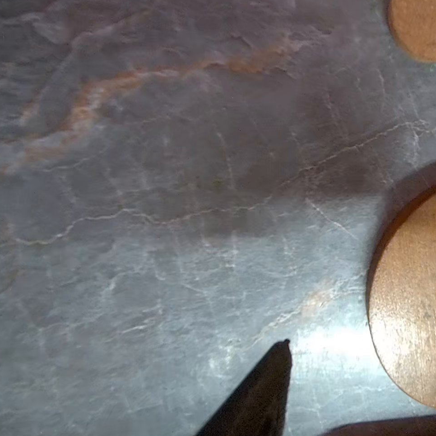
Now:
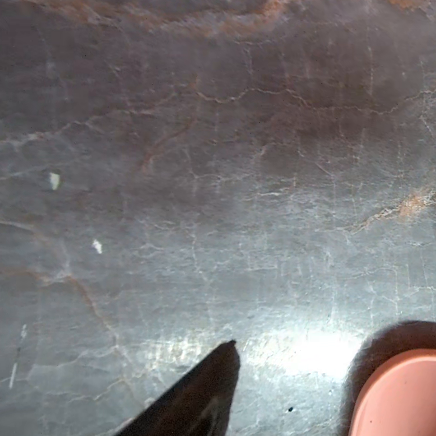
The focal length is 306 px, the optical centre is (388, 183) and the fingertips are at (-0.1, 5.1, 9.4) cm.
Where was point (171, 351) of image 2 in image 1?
out of view
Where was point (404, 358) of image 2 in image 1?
out of view
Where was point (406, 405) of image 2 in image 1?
out of view
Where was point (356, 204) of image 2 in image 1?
[242, 317]
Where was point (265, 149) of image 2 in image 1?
[114, 282]
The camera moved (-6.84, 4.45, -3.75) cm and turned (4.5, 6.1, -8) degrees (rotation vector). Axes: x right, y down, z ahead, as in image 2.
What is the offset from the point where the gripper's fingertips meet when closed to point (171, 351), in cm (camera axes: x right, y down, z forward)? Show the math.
Match in image 1: out of view, so can't triangulate
Depth ≈ 14.2 cm
Right of the camera ≈ -10.1 cm
Down from the camera ≈ 7.3 cm
From the fingertips = (right, down, depth) − fingertips = (-10.1, 7.3, 14.2) − (-0.1, 5.1, 9.4) = (-10.0, 2.2, 4.8) cm
Between the fingers? no
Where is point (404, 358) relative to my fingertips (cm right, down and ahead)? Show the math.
Match in image 1: out of view, so can't triangulate
Depth ≈ 16.2 cm
Right of the camera ≈ 0.8 cm
Down from the camera ≈ 8.6 cm
From the fingertips = (right, down, depth) − fingertips = (0.8, 8.6, 16.2) − (-0.1, 5.1, 9.4) = (0.9, 3.5, 6.8) cm
Between the fingers? no
